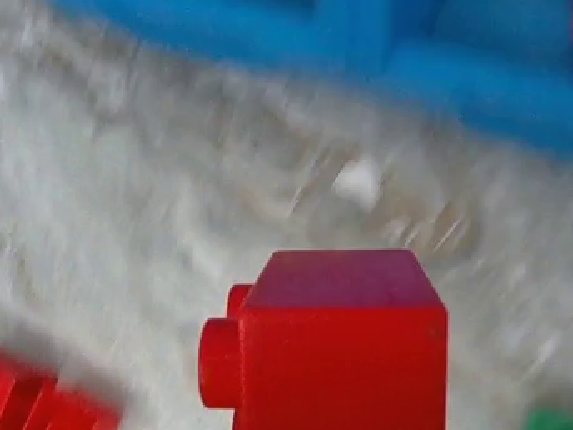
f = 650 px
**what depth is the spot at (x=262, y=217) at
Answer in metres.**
Approx. 0.296 m.

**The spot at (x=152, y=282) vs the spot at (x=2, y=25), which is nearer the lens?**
The spot at (x=152, y=282).

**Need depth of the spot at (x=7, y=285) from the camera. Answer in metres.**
Approx. 0.324 m.

